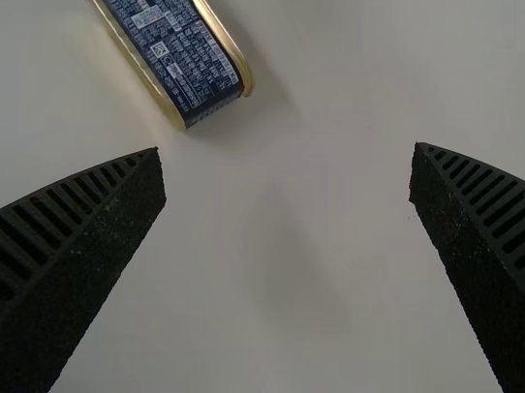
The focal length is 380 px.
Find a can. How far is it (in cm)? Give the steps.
Pixel: (165, 34)
Opposite edges: (127, 58), (208, 4)
Size in pixels = √((208 - 127)² + (58 - 4)²) = 97 px
Physical size ≈ 5.2 cm
Distance = focal length · physical size / size in pixels = 380 · 5.2 / 97 = 20.4 cm
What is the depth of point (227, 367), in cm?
23.7
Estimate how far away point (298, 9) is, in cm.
29.0
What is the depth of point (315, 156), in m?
0.279
